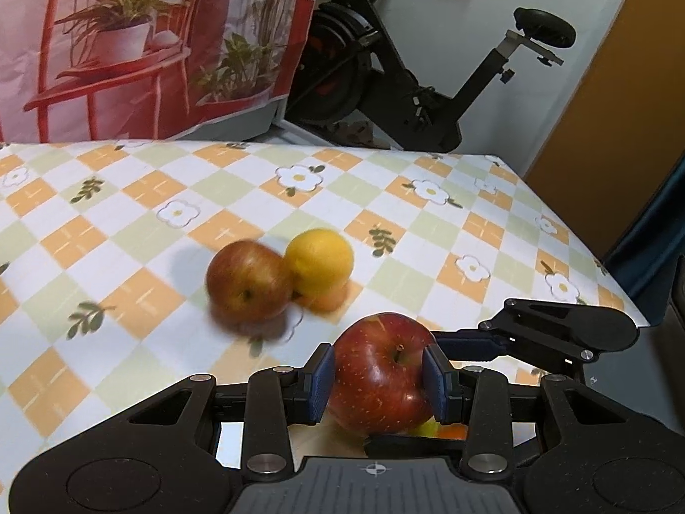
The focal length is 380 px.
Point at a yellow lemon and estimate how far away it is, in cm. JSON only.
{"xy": [320, 264], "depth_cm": 29.0}
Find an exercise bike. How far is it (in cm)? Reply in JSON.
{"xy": [410, 75], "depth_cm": 103.5}
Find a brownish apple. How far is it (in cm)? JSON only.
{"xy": [246, 281], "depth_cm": 25.0}
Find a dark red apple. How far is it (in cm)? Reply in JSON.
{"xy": [384, 371], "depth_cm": 15.5}
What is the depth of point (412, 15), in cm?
127.2
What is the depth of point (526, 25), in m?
0.879
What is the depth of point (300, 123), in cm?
141.8
